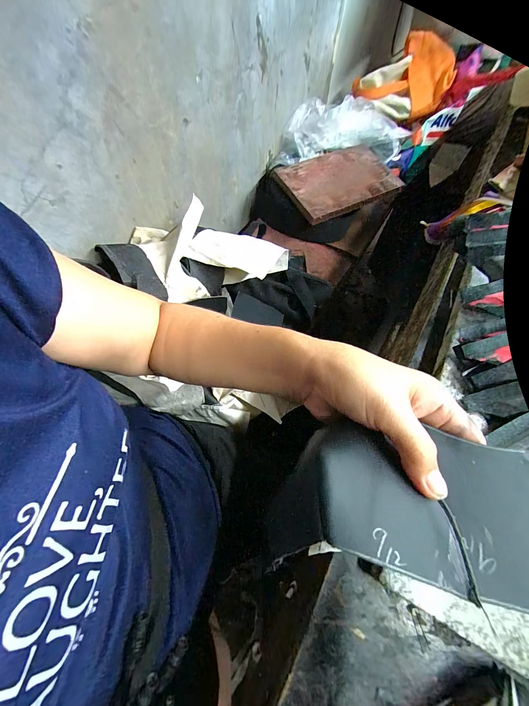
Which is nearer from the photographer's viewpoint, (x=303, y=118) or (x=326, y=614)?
(x=326, y=614)

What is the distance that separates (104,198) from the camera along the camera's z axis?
40.7cm

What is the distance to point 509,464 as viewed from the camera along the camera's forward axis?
0.159 m

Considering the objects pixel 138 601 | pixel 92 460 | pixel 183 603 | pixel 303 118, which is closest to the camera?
pixel 92 460

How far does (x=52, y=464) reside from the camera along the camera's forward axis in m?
0.166

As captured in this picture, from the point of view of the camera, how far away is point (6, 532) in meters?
0.144

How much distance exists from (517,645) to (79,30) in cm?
69.0

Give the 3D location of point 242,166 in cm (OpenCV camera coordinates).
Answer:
(-5.1, -43.8, 62.3)

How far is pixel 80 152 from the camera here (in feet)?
1.150

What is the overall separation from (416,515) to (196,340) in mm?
213

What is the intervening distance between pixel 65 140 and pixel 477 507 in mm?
545

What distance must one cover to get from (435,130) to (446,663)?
1031mm

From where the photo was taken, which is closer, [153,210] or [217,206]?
[153,210]

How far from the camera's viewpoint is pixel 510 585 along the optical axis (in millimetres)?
136

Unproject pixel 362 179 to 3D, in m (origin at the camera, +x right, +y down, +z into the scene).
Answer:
(0.233, -0.414, 0.633)

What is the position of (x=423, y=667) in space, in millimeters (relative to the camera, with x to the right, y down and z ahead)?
(112, 221, 187)

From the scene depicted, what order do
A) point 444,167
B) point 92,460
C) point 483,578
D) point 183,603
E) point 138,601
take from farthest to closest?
point 444,167
point 183,603
point 138,601
point 92,460
point 483,578

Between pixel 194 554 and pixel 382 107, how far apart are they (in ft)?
3.436

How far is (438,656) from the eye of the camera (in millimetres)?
190

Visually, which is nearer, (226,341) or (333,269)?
(226,341)

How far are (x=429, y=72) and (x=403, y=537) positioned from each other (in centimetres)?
107.2

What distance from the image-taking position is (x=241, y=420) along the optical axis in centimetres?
48.3

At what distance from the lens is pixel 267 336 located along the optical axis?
0.216 meters
